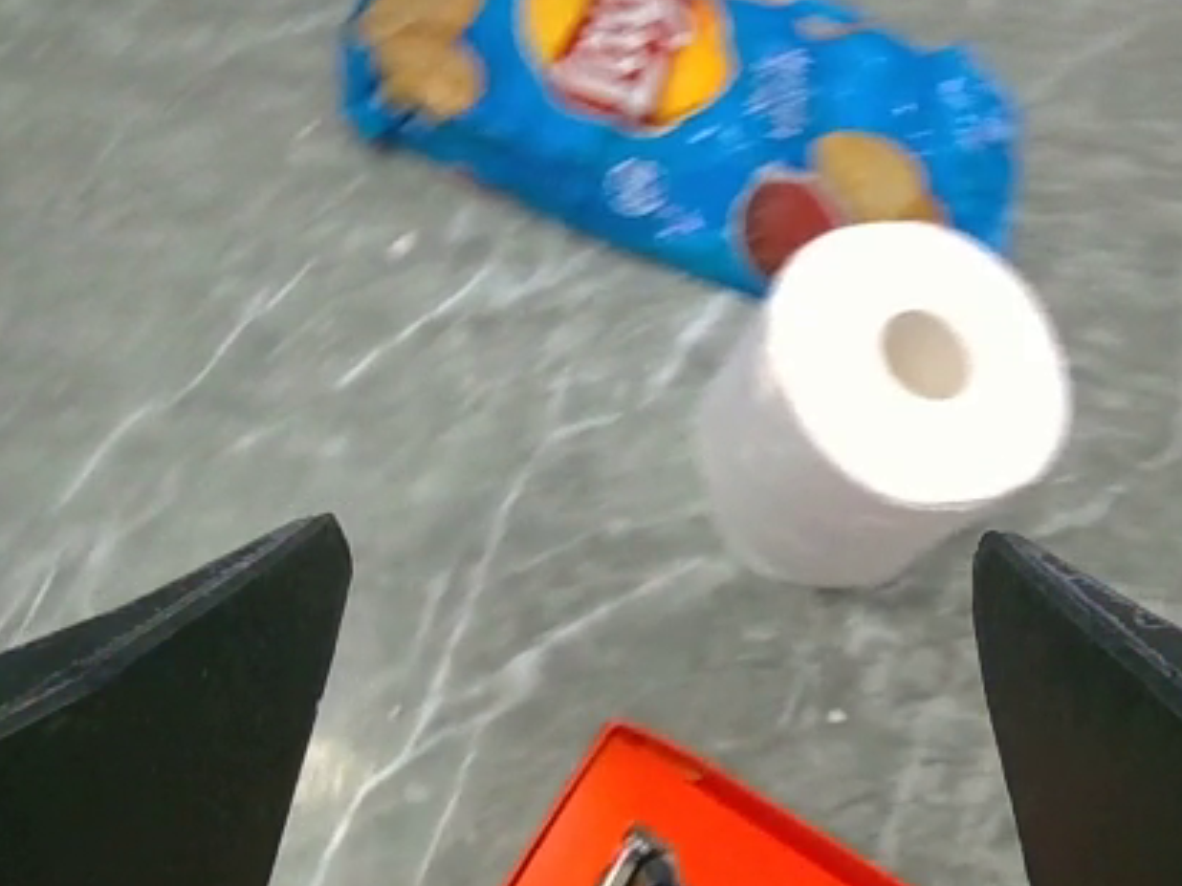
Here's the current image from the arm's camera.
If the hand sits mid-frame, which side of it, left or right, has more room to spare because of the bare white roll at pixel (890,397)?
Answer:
left
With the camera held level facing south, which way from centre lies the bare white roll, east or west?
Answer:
west
